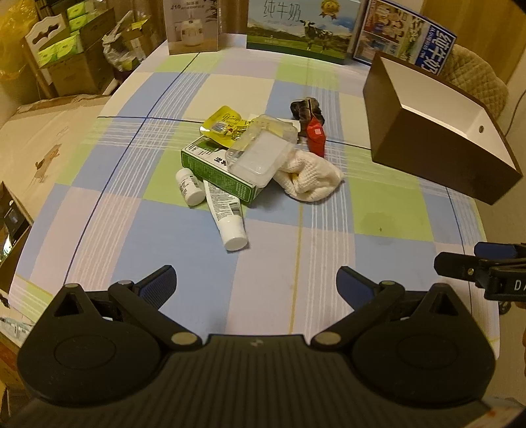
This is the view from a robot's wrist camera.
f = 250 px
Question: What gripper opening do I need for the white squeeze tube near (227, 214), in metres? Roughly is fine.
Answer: Best guess: 0.04 m.

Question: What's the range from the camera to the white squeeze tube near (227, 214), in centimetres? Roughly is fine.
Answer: Depth: 29 cm.

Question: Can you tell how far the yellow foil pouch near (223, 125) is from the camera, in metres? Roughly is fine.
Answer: 0.33 m, roughly.

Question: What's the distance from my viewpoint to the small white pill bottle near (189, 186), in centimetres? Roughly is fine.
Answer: It's 30 cm away.

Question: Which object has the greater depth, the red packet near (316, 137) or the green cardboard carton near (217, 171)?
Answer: My answer is the red packet.

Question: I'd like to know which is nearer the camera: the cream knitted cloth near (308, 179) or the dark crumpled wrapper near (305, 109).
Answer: The cream knitted cloth, it seems.

